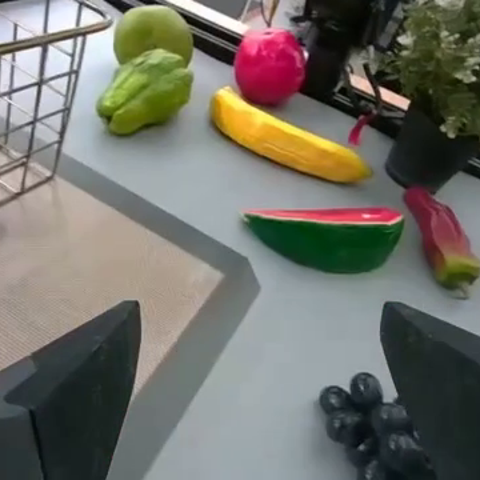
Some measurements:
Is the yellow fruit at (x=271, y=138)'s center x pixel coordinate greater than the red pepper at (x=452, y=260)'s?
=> no
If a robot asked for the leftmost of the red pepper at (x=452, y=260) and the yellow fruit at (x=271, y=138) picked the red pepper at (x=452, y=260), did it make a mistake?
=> yes
